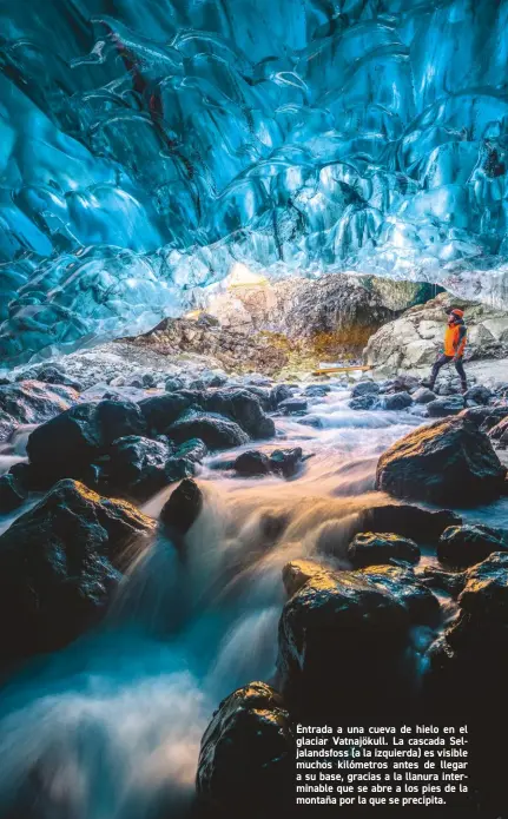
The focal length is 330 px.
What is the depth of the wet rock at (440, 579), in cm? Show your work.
Edges: (415, 574), (465, 584)
Real size ≈ 32.7 cm
Size in the image = √((465 - 415)² + (584 - 574)²) = 51 px
Distance from the camera = focal length · real size / size in the image = 330 · 32.7 / 51 = 211.6 cm
